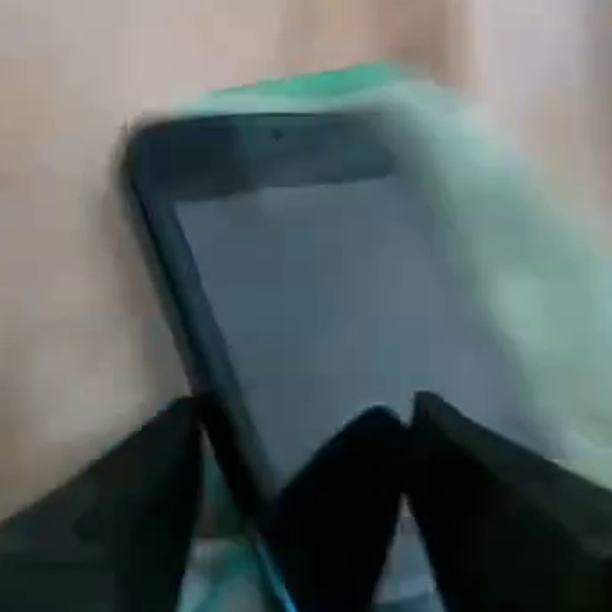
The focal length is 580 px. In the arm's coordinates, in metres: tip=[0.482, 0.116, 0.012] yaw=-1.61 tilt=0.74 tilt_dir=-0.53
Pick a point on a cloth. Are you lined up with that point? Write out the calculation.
Cloth: pixel (544, 323)
Spot straight below the gripper: (313, 419)
Gap right in the picture ≈ 0.067 m
Gap up in the picture ≈ 0.028 m
Picture right, in the arm's axes = (cos(yaw), sin(yaw)) = (cos(-1.61), sin(-1.61)) = (-0.039, -0.999)
Picture up, in the arm's axes = (-sin(yaw), cos(yaw)) = (0.999, -0.039)
Move = gap right × picture right + gap up × picture up = 0.067 × (-0.039, -0.999) + 0.028 × (0.999, -0.039) = (0.025, -0.068) m
New position = tip + move = (0.482, 0.116) + (0.025, -0.068) = (0.507, 0.048) m
Distance to move = √(0.025² + (-0.068)²) = 0.072 m
Lined up (within 0.02 m)? 0.072 ≥ 0.02, so no
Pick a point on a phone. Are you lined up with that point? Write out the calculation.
Phone: pixel (309, 286)
Spot straight below the gripper: (313, 419)
Gap right in the picture ≈ -0.003 m
Gap up in the picture ≈ 0.026 m
Picture right, in the arm's axes = (cos(yaw), sin(yaw)) = (cos(-1.61), sin(-1.61)) = (-0.039, -0.999)
Picture up, in the arm's axes = (-sin(yaw), cos(yaw)) = (0.999, -0.039)
Move = gap right × picture right + gap up × picture up = -0.003 × (-0.039, -0.999) + 0.026 × (0.999, -0.039) = (0.026, 0.002) m
New position = tip + move = (0.482, 0.116) + (0.026, 0.002) = (0.508, 0.118) m
Distance to move = √(0.026² + 0.002²) = 0.026 m
Lined up (within 0.02 m)? 0.026 ≥ 0.02, so no
